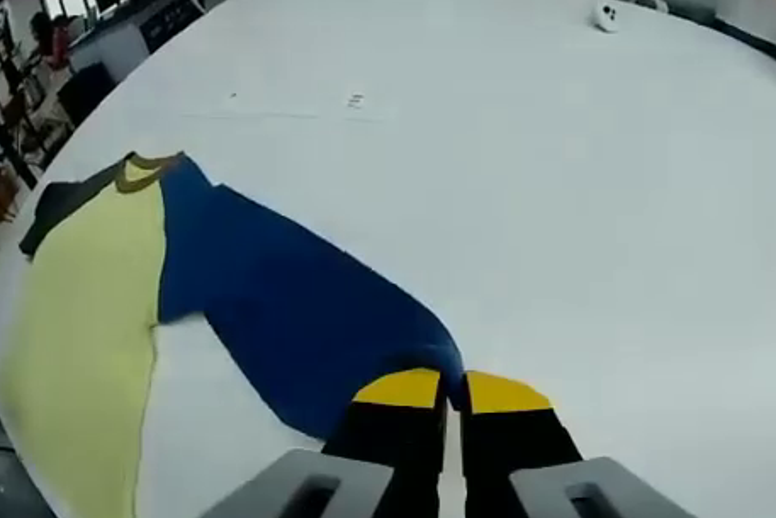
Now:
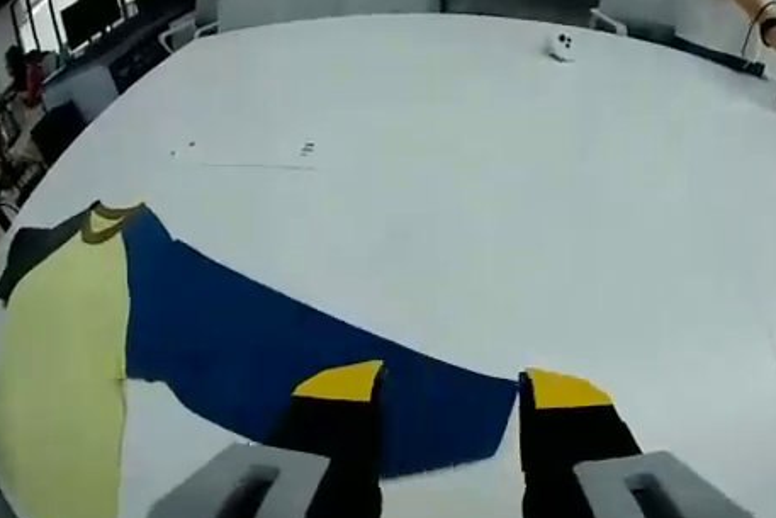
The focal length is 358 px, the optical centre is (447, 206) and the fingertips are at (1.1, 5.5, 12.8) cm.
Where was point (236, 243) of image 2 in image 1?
[280, 186]
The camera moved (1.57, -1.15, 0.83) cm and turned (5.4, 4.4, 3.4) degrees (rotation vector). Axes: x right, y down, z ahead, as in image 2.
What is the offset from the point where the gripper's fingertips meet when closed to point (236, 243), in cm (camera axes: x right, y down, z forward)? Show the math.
Same point in image 1: (280, 186)
Lens distortion: too large to triangulate
Estimated depth ~ 29.3 cm
Right of the camera ~ -19.8 cm
Down from the camera ~ 3.5 cm
From the fingertips = (right, down, depth) - fingertips = (-19.8, 3.5, 29.3) - (1.1, 5.5, 12.8) = (-20.9, -2.0, 16.5) cm
If I closed now, would that point be between the fingertips? no
